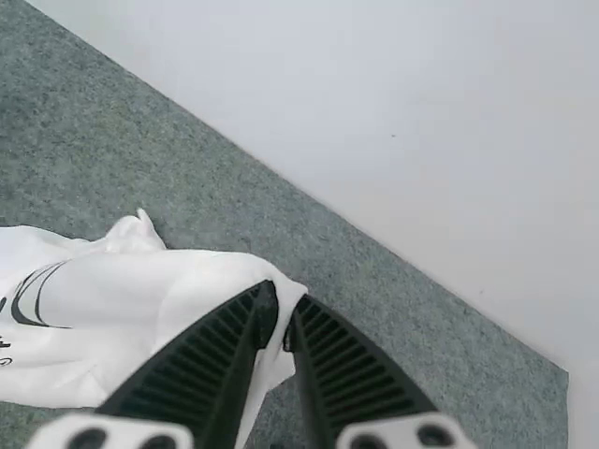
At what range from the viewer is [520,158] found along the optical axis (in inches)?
14.77

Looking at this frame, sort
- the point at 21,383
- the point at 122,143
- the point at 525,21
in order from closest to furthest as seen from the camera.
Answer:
the point at 21,383
the point at 525,21
the point at 122,143

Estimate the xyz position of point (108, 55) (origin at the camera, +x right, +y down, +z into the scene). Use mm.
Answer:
(-203, -171, 428)

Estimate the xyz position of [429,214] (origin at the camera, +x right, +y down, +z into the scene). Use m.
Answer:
(0.131, -0.011, 0.457)

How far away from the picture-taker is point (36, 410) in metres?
0.28

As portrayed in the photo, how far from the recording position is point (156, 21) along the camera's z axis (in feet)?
1.27

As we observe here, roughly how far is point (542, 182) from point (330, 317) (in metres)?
0.35

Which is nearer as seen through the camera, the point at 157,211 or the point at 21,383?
the point at 21,383

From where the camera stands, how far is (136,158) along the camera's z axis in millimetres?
399

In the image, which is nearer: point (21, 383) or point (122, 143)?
point (21, 383)

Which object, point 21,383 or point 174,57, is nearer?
point 21,383

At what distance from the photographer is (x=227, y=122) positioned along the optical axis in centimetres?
44.8

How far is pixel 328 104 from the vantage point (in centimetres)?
39.5

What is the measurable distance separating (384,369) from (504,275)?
1.476 feet

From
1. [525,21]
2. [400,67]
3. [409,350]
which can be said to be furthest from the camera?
[409,350]

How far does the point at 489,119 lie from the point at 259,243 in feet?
0.79

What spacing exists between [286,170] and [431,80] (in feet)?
0.61

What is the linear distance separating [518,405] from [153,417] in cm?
55.1

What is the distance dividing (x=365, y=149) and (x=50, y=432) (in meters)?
0.38

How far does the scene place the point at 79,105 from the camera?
0.39m

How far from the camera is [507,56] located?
31.8 cm

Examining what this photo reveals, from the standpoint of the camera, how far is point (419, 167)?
41.6 centimetres

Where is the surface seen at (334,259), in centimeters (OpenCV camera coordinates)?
(2.9, 3.8, 46.7)
